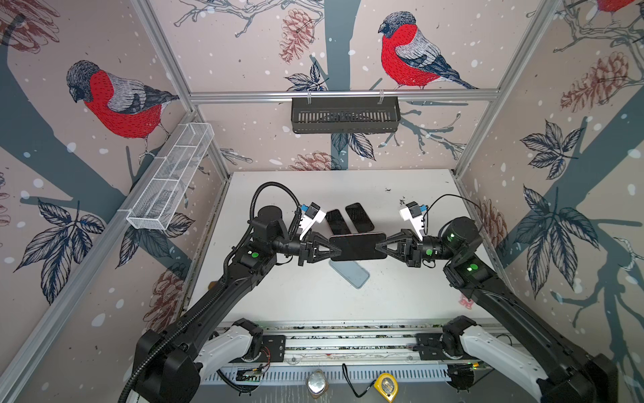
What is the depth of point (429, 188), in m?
1.179
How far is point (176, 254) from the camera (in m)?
0.907
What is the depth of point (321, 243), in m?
0.610
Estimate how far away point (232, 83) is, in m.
0.932
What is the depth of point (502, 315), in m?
0.488
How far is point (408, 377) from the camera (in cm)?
70.6
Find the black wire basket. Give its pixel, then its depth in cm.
(349, 115), 107.9 cm
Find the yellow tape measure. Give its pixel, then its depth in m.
(386, 384), 0.671 m
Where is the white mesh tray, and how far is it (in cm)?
(157, 203), 72.6 cm
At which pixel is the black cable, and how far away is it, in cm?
(345, 372), 70.7 cm
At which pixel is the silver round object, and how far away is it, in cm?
(317, 382), 60.3 cm
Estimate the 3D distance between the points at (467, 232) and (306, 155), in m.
0.842
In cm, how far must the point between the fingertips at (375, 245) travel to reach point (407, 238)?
8.1
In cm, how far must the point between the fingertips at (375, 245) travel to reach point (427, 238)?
12.9
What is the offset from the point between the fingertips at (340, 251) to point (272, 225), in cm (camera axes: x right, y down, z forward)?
-16.0, -7.6, -6.6
